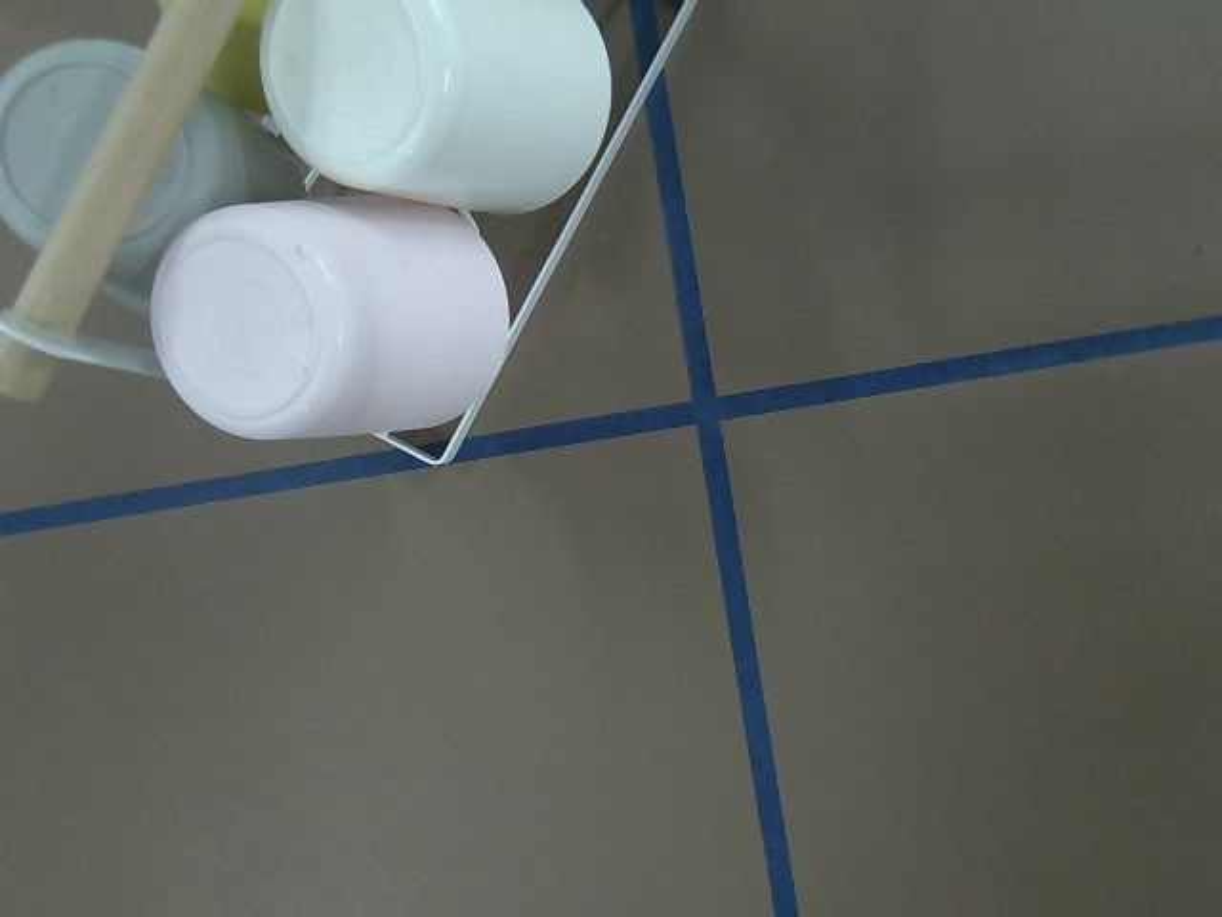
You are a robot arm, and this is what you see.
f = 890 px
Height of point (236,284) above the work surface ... 161 millimeters
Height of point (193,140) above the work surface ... 152 millimeters
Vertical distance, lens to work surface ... 368 millimeters
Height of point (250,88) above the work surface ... 137 millimeters
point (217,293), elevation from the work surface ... 160 millimeters
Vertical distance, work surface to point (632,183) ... 0 millimeters
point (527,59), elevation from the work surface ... 132 millimeters
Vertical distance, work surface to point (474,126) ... 143 millimeters
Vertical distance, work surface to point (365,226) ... 143 millimeters
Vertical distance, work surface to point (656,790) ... 0 millimeters
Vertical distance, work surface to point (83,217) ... 171 millimeters
